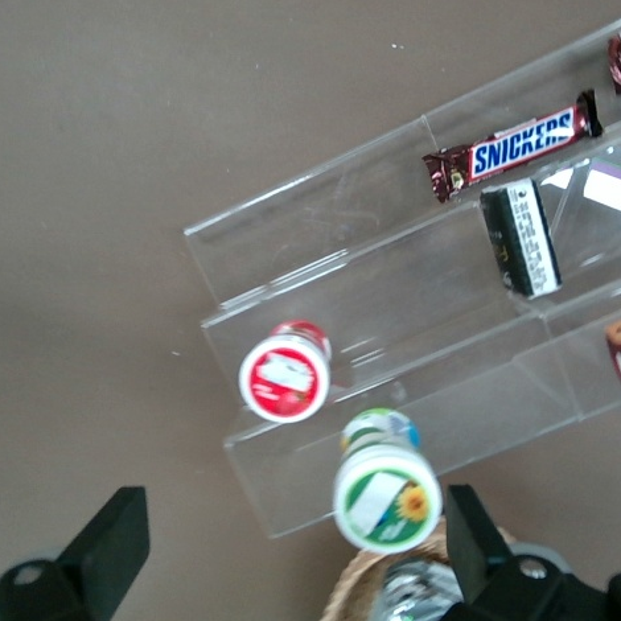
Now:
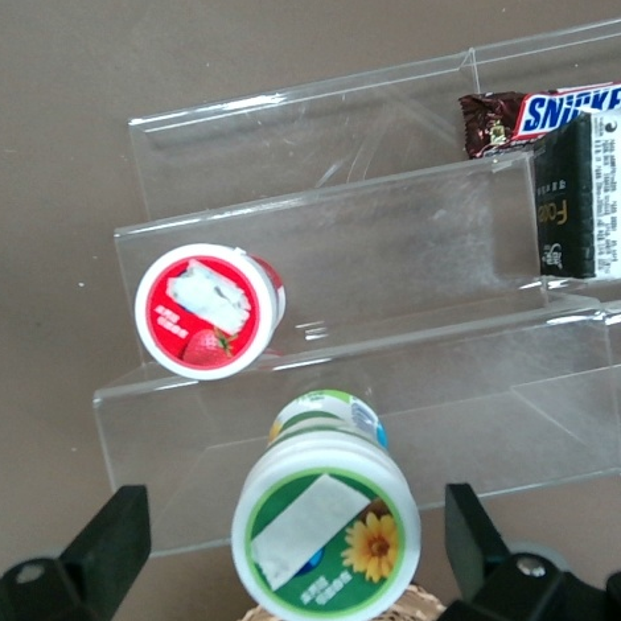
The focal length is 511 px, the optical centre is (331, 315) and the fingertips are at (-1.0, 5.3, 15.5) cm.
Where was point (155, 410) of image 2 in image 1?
[266, 441]
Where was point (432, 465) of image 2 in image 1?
[451, 442]
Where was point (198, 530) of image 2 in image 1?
[309, 511]
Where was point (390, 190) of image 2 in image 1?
[385, 251]
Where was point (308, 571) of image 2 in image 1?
[381, 523]
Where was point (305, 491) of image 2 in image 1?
[370, 482]
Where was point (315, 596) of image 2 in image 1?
[388, 535]
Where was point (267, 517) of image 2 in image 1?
[353, 499]
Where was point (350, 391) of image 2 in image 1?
[387, 405]
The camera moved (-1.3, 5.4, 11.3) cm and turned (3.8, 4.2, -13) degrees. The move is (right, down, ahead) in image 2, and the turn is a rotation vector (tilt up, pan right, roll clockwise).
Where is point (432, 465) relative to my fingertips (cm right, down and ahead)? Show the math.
Same point in image 1: (451, 442)
Lens distortion: small
With the camera's turn undone = (451, 442) rotated by (-3.8, -4.2, 13) degrees = (379, 496)
Parallax in x = 379 − 432 = -53 px
Pixels from centre = 379 − 331 = 48 px
Depth = (focal length × move right − pixels from centre × move ahead) / parallax = (511 × (-1.3) − 48 × 11.3) / (-53) = (-664.3 − 542.4) / (-53) = -1206.7 / (-53) = 22.8 cm
Right of the camera = (x − centre x) × depth / focal length = (432 − 331) × 22.8 / 511 = 4.5 cm
Down from the camera = (y − centre y) × depth / focal length = (465 − 315) × 22.8 / 511 = 6.7 cm
From the fingertips = (right, down, depth) − fingertips = (4.5, 6.7, 22.8) − (-1.0, 5.3, 15.5) = (5.5, 1.4, 7.3) cm
Is that point where the fingertips would close? no
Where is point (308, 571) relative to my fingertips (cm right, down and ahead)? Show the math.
Same point in image 1: (381, 523)
Lens distortion: small, but the shift is too small to rely on once the turn is undone
Estimated depth ≈ 14.2 cm
Right of the camera = (x − centre x) × depth / focal length = (308 − 331) × 14.2 / 511 = -0.6 cm
Down from the camera = (y − centre y) × depth / focal length = (571 − 315) × 14.2 / 511 = 7.1 cm
From the fingertips = (right, down, depth) − fingertips = (-0.6, 7.1, 14.2) − (-1.0, 5.3, 15.5) = (0.4, 1.8, -1.3) cm
Is that point where the fingertips would close? maybe
